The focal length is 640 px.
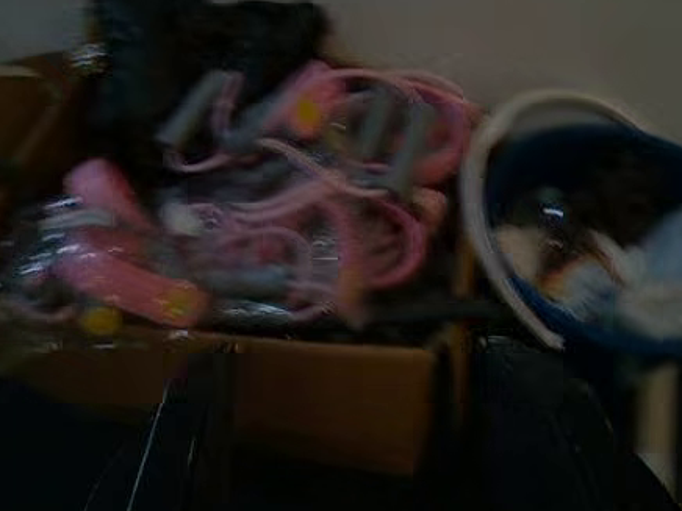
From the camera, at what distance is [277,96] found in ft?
2.034

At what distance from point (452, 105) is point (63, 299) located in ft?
1.362

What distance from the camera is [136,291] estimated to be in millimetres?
534

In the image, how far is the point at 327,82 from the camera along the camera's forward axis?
0.620 metres

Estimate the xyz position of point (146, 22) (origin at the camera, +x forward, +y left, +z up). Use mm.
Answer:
(693, 214, 255)

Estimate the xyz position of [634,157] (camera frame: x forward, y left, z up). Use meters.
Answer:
(0.714, -0.320, 0.108)

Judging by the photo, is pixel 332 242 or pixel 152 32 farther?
pixel 152 32

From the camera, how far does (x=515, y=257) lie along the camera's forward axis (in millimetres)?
686

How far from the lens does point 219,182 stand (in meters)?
0.650

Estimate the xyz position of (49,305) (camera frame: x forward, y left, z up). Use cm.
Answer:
(54.5, 25.6, -4.4)

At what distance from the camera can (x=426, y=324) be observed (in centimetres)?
55.8

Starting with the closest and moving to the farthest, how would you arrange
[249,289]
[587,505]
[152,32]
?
[587,505] → [249,289] → [152,32]

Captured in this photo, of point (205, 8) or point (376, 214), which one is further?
point (205, 8)

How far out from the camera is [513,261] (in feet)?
2.242

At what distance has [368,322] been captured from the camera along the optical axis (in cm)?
55.5

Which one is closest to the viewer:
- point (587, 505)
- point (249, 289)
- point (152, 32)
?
point (587, 505)

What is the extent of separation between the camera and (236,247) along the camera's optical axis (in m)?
0.599

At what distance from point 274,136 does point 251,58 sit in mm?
152

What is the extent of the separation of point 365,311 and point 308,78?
235 mm

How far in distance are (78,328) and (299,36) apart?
414mm

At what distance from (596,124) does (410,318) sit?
337 millimetres

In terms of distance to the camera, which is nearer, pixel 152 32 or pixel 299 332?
pixel 299 332

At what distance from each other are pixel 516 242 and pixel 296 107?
281 millimetres
